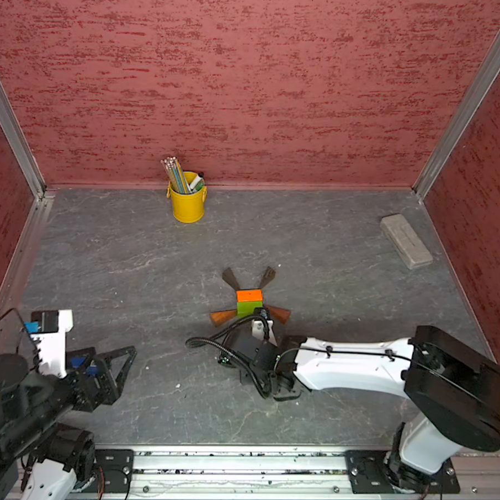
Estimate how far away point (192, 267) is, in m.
1.055
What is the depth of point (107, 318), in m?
0.960
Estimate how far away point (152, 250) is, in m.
1.085
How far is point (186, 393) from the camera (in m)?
0.851
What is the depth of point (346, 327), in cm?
95.2
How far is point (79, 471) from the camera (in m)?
0.664
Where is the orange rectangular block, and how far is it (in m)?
(243, 295), 0.970 m
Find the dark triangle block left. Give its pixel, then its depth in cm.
(228, 275), 101.3 cm
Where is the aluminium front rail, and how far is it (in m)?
(158, 472), 0.765 m
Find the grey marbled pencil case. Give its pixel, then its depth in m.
(401, 235), 1.086 m
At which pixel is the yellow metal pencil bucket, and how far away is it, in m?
(188, 208), 1.119 m
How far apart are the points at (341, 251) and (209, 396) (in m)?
0.522
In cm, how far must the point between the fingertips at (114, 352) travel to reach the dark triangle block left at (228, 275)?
43.1
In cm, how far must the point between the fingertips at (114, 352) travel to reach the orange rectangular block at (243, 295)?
40.6
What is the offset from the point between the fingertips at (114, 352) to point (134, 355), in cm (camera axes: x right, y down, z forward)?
3.8, -0.6, -3.2
